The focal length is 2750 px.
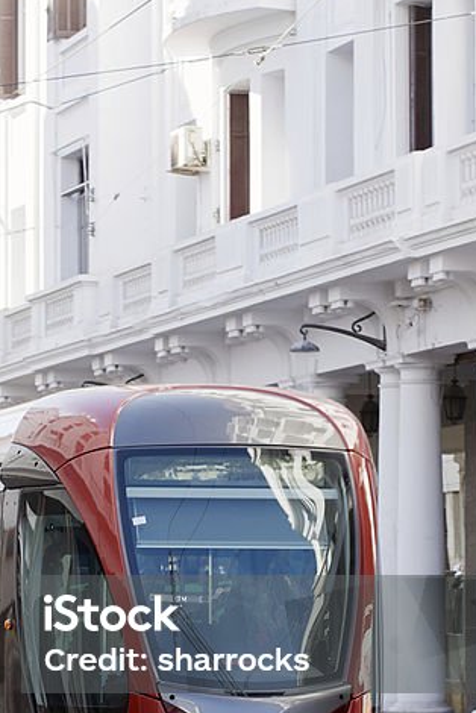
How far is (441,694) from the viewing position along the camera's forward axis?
28.9 metres

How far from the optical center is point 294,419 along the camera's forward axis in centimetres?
1659

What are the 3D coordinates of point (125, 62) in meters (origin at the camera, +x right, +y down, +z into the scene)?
(-1.50, -3.91, 36.56)

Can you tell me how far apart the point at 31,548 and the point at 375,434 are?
18379 millimetres

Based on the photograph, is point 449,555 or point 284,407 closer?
point 284,407

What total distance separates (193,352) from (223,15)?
441 cm

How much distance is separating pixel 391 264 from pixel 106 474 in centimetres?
1151

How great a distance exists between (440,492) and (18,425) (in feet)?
41.0

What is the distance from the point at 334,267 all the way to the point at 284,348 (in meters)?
3.84

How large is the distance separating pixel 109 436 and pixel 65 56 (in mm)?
22828

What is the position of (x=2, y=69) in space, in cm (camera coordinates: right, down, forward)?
(-358, -436, 4161)

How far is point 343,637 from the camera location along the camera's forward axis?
16.2m

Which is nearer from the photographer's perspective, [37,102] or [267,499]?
[267,499]

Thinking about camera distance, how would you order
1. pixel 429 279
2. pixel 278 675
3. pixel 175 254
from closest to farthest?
pixel 278 675, pixel 429 279, pixel 175 254

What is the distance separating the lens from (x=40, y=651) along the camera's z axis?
16.3 metres

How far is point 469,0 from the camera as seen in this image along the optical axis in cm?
2825

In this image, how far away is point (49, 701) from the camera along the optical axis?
1624cm

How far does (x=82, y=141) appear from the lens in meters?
37.9

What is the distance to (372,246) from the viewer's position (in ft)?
89.9

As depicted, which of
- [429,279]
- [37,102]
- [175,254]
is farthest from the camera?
[37,102]

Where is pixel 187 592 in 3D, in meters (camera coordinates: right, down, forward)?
(-0.30, 1.37, 16.01)

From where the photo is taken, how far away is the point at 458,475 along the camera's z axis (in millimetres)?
33186
